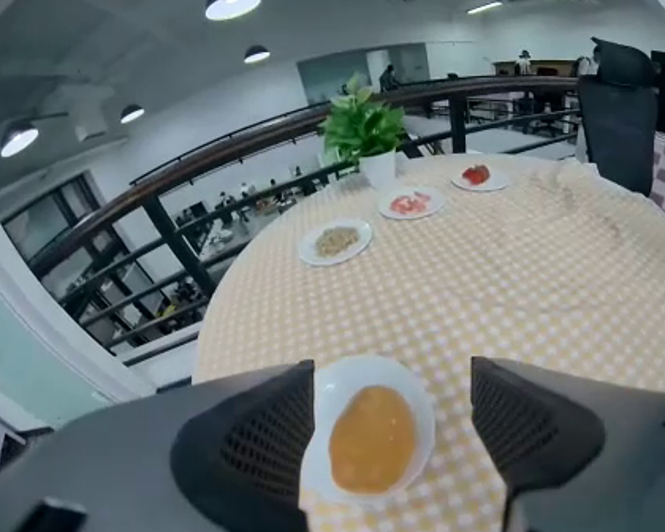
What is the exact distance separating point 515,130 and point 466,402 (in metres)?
4.42

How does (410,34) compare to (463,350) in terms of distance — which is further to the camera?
(410,34)

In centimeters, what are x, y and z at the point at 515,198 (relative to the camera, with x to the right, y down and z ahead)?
(40.5, -14.9, 41.8)

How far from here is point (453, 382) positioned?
0.740 ft

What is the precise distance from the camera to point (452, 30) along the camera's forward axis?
14.764 feet

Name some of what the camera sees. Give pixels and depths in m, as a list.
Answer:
- small white plate (418, 391): 0.227 m

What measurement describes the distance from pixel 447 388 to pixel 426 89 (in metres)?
1.08

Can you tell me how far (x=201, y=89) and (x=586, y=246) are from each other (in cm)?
706.8

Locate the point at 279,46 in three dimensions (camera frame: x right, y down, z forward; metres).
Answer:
(-1.566, -5.128, 4.477)

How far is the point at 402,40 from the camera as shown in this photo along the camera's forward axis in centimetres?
474.4

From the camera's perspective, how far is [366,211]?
0.57 m

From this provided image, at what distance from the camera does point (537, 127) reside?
2337 mm

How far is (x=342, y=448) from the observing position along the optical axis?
17.5cm

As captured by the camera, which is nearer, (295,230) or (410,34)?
(295,230)

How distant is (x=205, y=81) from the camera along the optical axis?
4.61 metres

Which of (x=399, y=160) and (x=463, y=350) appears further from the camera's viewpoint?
(x=399, y=160)

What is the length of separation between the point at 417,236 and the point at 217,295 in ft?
1.39

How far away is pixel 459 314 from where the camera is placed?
28.3cm
